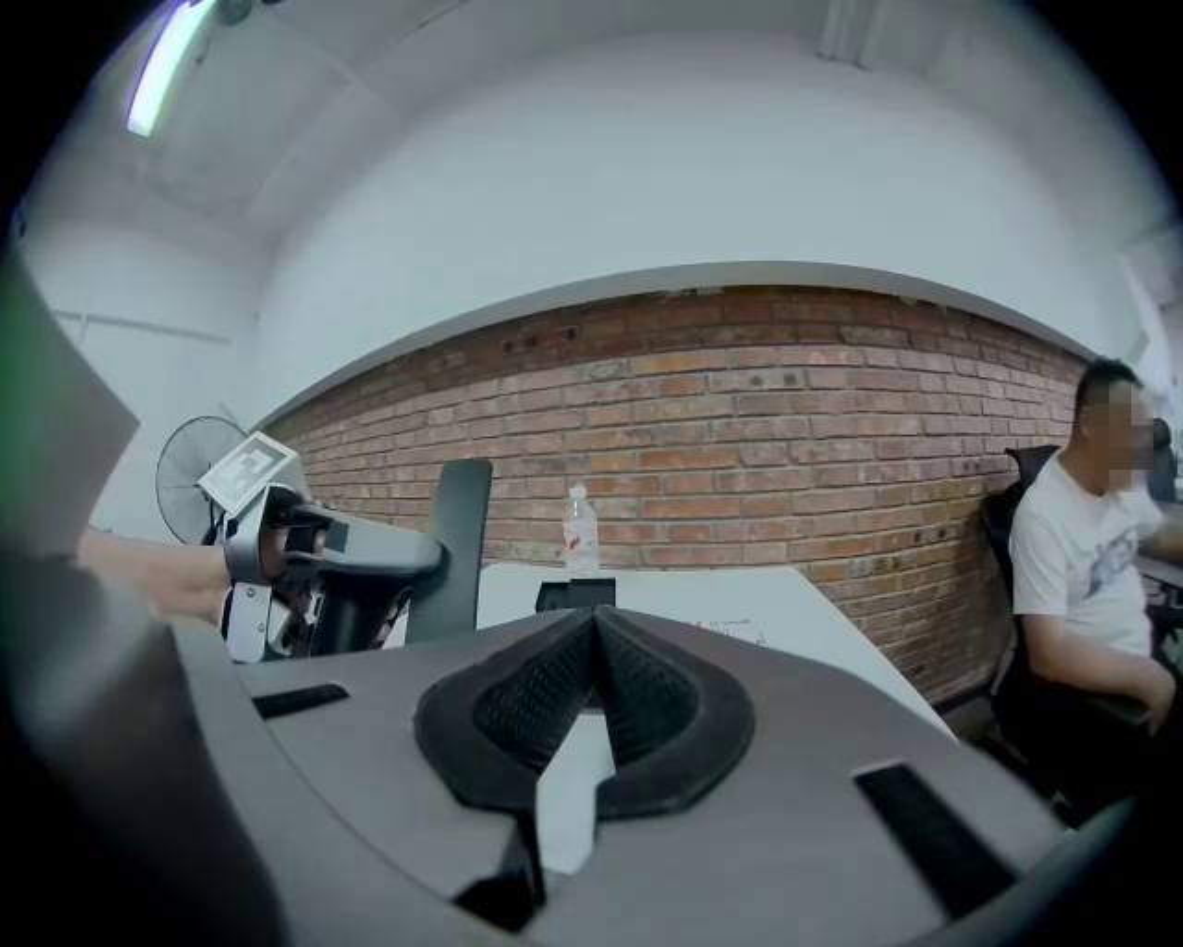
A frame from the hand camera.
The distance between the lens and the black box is 0.39 m.
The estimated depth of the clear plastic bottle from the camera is 0.54 m.
